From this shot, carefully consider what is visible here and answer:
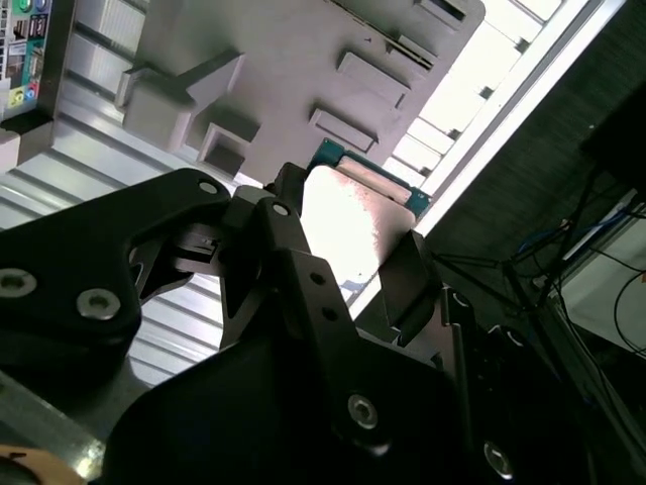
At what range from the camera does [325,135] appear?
0.325 meters

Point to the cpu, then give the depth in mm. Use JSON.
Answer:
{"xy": [353, 216], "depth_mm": 146}

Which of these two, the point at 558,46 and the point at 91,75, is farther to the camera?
the point at 91,75

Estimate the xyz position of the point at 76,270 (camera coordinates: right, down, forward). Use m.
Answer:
(-0.042, 0.005, 0.068)

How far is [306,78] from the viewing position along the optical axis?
0.314 meters

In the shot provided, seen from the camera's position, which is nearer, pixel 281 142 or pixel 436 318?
pixel 436 318

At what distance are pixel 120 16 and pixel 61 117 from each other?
0.356 feet

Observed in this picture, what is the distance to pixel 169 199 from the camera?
0.097 meters

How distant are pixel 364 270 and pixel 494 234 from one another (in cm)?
130.1

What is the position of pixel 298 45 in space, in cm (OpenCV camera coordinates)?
(-1.8, -14.6, 30.1)

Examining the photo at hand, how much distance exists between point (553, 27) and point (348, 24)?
150 millimetres

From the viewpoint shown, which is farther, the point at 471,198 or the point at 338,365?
the point at 471,198

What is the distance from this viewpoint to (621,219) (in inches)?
43.76

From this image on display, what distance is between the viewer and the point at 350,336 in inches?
3.07

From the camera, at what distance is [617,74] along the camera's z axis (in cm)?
105.5

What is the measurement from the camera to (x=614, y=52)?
3.368 feet

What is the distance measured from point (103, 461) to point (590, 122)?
1384 millimetres

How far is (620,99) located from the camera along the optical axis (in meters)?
1.089
